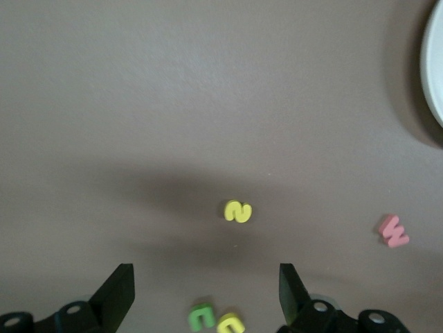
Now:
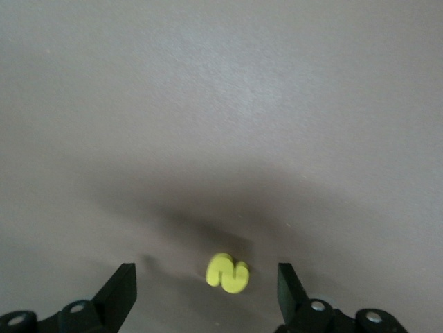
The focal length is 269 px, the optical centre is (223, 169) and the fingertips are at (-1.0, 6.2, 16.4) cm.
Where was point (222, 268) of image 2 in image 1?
[234, 208]
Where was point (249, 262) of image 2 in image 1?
[251, 203]
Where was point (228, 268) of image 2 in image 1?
[238, 207]
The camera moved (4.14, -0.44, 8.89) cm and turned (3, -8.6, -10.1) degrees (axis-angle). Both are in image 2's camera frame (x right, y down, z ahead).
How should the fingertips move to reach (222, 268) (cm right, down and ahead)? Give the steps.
Same point in image 1: (234, 208)
Lens distortion: small
Corrected for the turn = (234, 208) rotated by (-3, 8.6, 10.1) degrees = (267, 228)
Shift in x = 267 − 222 = 45 px
Pixels from centre = 267 − 223 = 44 px
Depth = (focal length × move right − pixels from centre × move ahead) ÷ shift = (269 × 4.14 − 44 × 8.89) ÷ 45 = (1113.66 − 391.16) ÷ 45 = 722.5 ÷ 45 = 16.1 cm
Right of the camera = (x − centre x) × depth ÷ focal length = (222 − 223) × 16.1 ÷ 269 = -0.1 cm
Down from the camera = (y − centre y) × depth ÷ focal length = (268 − 169) × 16.1 ÷ 269 = 5.9 cm
Offset = (right, down, depth) − fingertips = (-0.1, 5.9, 16.1) − (-1.0, 6.2, 16.4) = (0.9, -0.3, -0.3) cm
If I closed now, would that point be between the fingertips? yes
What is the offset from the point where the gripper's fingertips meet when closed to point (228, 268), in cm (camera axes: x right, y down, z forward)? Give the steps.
Same point in image 1: (238, 207)
Lens distortion: small
Corrected for the turn = (238, 207) rotated by (-3, 8.6, 10.1) degrees = (271, 228)
Shift in x = 271 − 228 = 43 px
Pixels from centre = 271 − 223 = 48 px
Depth = (focal length × move right − pixels from centre × move ahead) ÷ shift = (269 × 4.14 − 48 × 8.89) ÷ 43 = (1113.66 − 426.72) ÷ 43 = 686.94 ÷ 43 = 16.0 cm
Right of the camera = (x − centre x) × depth ÷ focal length = (228 − 223) × 16.0 ÷ 269 = 0.3 cm
Down from the camera = (y − centre y) × depth ÷ focal length = (268 − 169) × 16.0 ÷ 269 = 5.9 cm
Offset = (right, down, depth) − fingertips = (0.3, 5.9, 16.0) − (-1.0, 6.2, 16.4) = (1.3, -0.3, -0.4) cm
If I closed now, would that point be between the fingertips? yes
